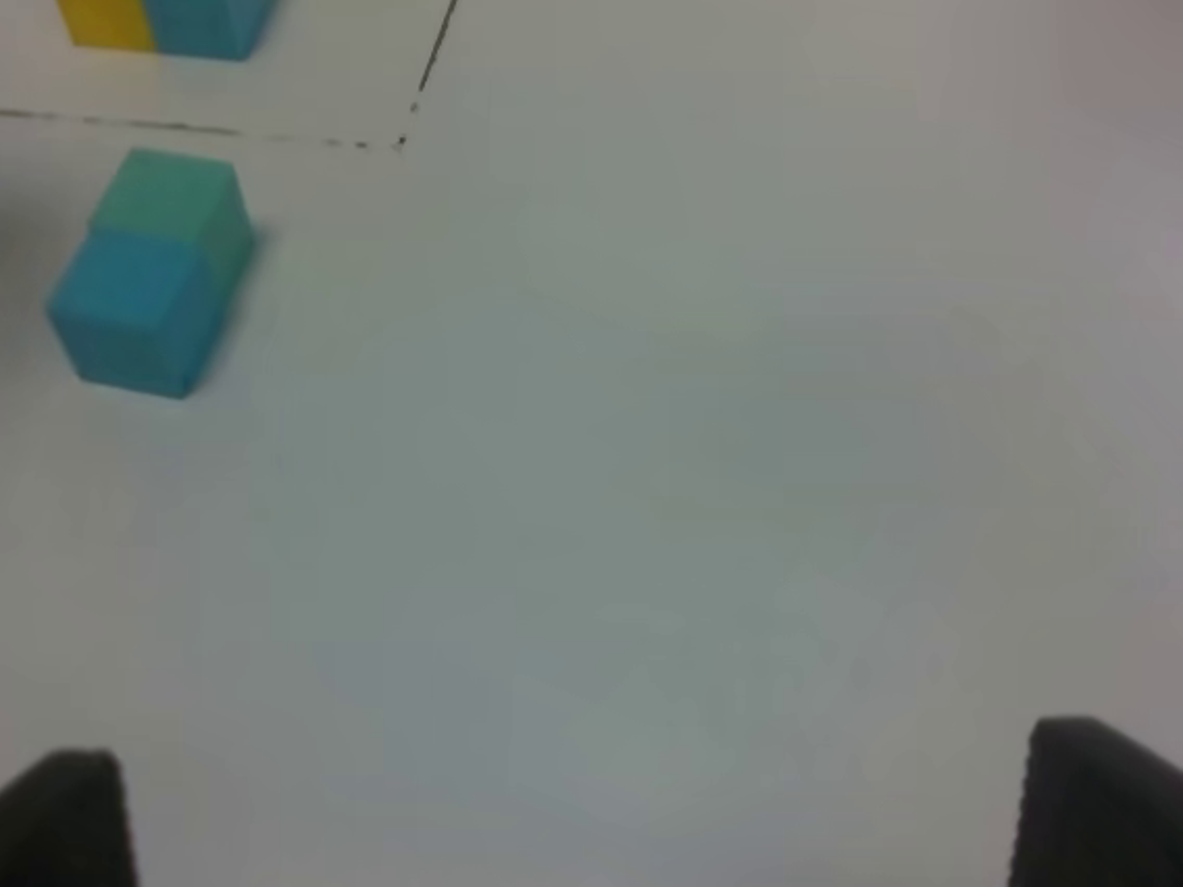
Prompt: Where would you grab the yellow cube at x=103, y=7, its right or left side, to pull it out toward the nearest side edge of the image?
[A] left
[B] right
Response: A

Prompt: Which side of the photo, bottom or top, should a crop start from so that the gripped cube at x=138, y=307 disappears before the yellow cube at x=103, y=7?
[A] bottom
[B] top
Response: A

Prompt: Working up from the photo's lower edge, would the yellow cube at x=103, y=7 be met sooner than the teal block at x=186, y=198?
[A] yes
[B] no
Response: B

